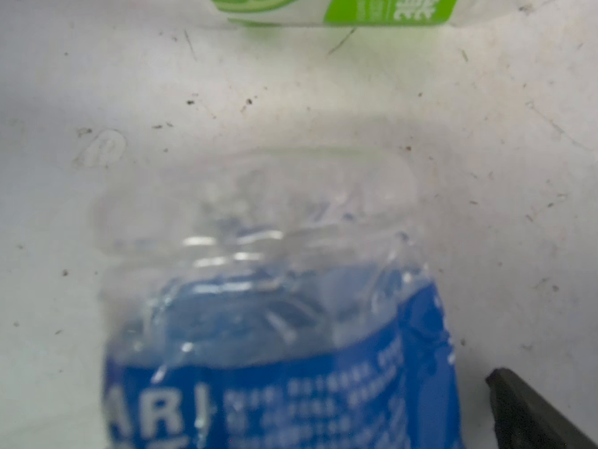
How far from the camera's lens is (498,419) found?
0.273 ft

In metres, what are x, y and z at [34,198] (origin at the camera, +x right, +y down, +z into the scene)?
(-0.089, -0.009, 0.120)

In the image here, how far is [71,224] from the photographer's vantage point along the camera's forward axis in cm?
11.7

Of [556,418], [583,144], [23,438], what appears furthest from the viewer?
[23,438]

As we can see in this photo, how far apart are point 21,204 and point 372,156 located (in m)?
0.12

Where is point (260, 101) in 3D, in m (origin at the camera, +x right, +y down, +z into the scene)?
(-0.012, -0.040, 0.108)

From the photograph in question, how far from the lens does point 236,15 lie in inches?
3.78

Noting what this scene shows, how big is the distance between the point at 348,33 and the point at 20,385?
0.514 feet

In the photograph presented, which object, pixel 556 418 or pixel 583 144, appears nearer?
pixel 556 418

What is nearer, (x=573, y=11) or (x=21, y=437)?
(x=573, y=11)

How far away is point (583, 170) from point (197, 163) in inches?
5.15

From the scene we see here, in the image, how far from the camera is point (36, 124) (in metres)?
0.12

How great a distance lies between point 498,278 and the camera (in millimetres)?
91

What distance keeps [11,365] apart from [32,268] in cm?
3.0

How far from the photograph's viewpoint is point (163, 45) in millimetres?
115

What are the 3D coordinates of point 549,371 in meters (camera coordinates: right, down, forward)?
(0.081, 0.045, 0.088)

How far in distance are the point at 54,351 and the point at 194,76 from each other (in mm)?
98

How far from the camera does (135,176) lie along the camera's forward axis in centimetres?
11.4

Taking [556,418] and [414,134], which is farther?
[414,134]

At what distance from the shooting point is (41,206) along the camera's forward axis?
12.0cm

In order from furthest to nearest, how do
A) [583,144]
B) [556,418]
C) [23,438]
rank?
[23,438]
[583,144]
[556,418]

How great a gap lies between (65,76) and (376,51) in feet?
0.36

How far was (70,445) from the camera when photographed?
0.11 meters
